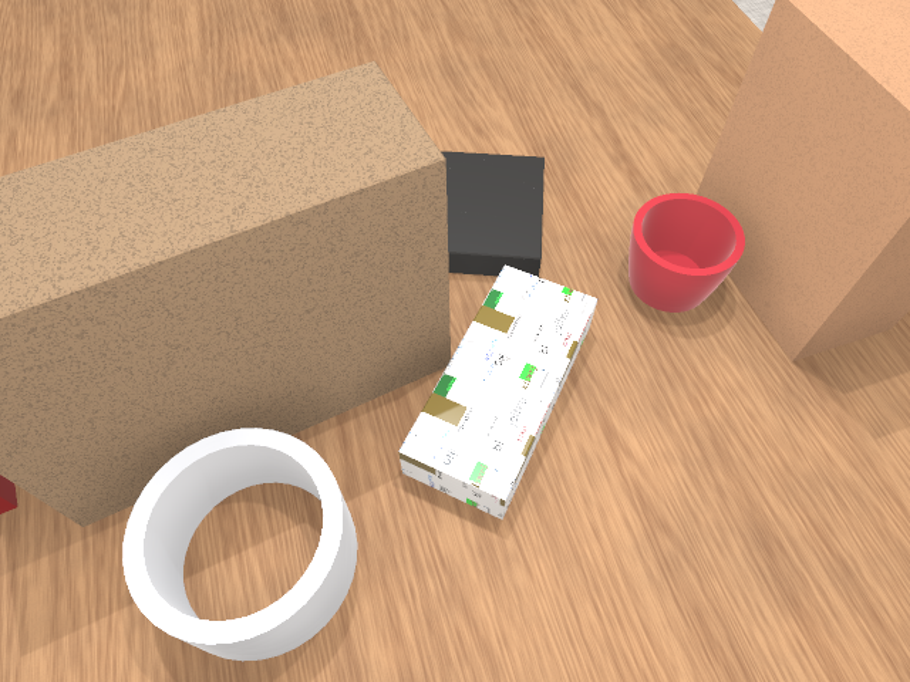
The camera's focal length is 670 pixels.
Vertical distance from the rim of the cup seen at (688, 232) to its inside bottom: 4.0cm
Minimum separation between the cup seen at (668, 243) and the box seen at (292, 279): 11.7cm
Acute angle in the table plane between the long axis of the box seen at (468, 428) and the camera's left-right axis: 64 deg
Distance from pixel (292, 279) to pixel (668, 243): 25.5cm
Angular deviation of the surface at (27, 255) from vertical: 90 deg
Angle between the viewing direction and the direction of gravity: 33 deg
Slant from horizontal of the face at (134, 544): 0 deg
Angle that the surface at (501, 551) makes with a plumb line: 90 deg
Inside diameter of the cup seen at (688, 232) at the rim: 5.3cm
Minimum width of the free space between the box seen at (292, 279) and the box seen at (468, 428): 0.6cm
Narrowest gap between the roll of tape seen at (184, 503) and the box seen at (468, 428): 3.3cm
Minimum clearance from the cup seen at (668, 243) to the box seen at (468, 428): 3.3cm
